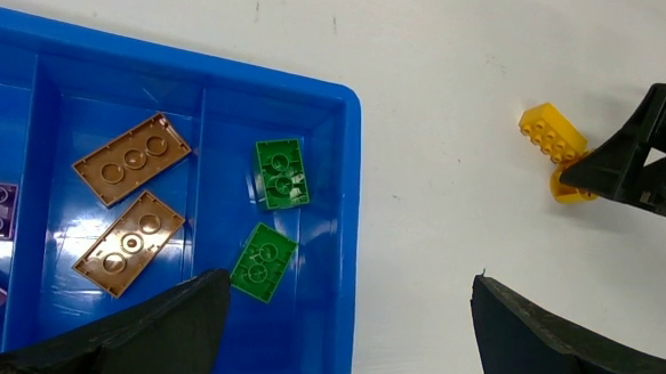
Sliding the blue tray near (77, 86) over to the small purple lego near (8, 192) would move it in the image in this vertical direction: down.
the depth move for the yellow lego near (544, 125) to reach the blue tray near (77, 86), relative to the camera, is closer
The yellow lego near (544, 125) sits, compared with the blue tray near (77, 86), to the right in the photo.
Sliding the small purple lego near (8, 192) over to the yellow lego near (544, 125) would move it in the image in this vertical direction: up.
To place the yellow lego near (544, 125) at the small purple lego near (8, 192), the robot would have to move it horizontally to the left in the image.
toward the small purple lego near (8, 192), the camera-relative depth direction for the yellow lego near (544, 125): closer
